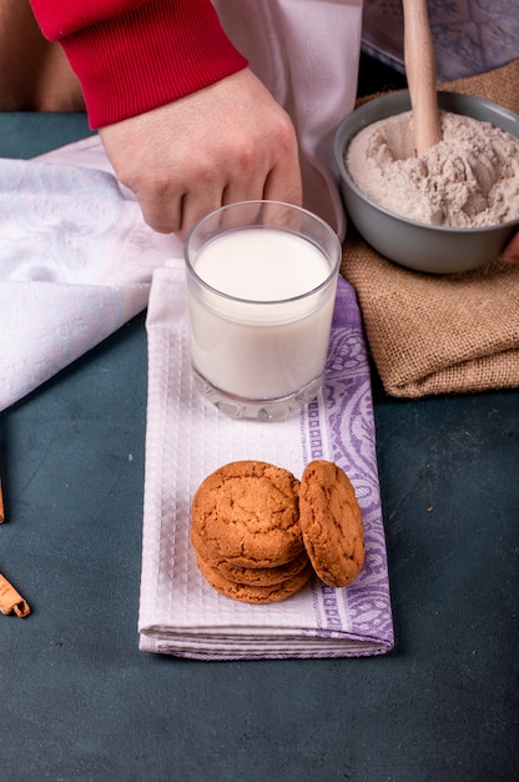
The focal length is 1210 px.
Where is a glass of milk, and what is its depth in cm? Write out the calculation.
Position in the image: (260, 306)
Opposite edges: (257, 416), (265, 201)
Span in pixels = sqrt((265 - 257)**2 + (416 - 201)**2) = 215 px
Real span ~ 11.5 cm
Distance = focal length * real span / span in pixels = 1210 * 11.5 / 215 = 64.7 cm
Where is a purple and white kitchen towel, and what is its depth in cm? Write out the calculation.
Position in the image: (277, 444)
Opposite edges: (176, 260), (273, 657)
Span in pixels = sqrt((273 - 176)**2 + (657 - 260)**2) = 409 px
Real span ~ 21.4 cm
Distance = focal length * real span / span in pixels = 1210 * 21.4 / 409 = 63.3 cm
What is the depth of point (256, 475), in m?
0.607
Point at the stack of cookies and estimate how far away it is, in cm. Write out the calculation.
Position in the image: (276, 530)
Opposite edges: (191, 532), (362, 527)
Span in pixels = sqrt((362 - 191)**2 + (532 - 527)**2) = 171 px
Real span ~ 8.3 cm
Distance = focal length * real span / span in pixels = 1210 * 8.3 / 171 = 58.7 cm
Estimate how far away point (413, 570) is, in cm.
63.6
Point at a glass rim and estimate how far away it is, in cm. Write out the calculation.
Position in the image: (265, 202)
Opposite edges: (184, 249), (341, 252)
Span in pixels = sqrt((341 - 184)**2 + (252 - 249)**2) = 157 px
Real span ~ 8.2 cm
Distance = focal length * real span / span in pixels = 1210 * 8.2 / 157 = 63.2 cm
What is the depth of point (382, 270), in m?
0.750
